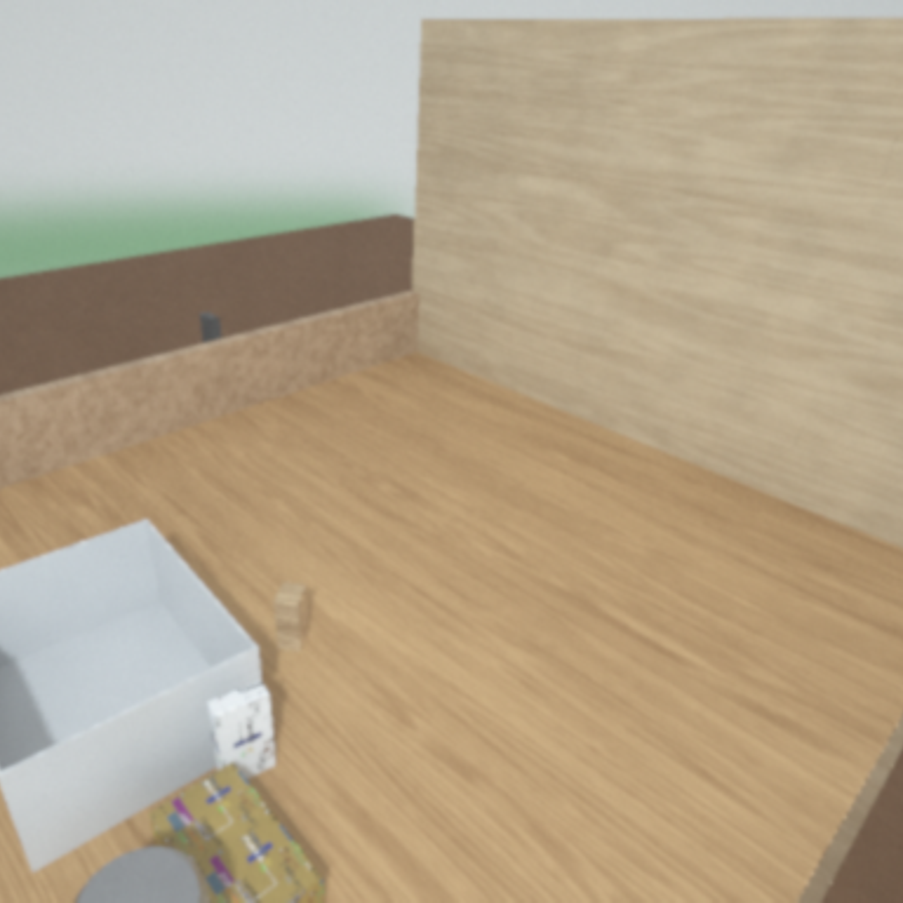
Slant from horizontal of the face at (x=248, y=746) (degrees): 90°
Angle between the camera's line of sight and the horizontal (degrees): 29°
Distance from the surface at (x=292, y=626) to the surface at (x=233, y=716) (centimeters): 15 centimetres
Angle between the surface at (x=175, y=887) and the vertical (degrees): 90°
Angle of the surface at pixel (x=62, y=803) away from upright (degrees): 0°
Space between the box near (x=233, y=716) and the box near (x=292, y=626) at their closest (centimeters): 12 centimetres
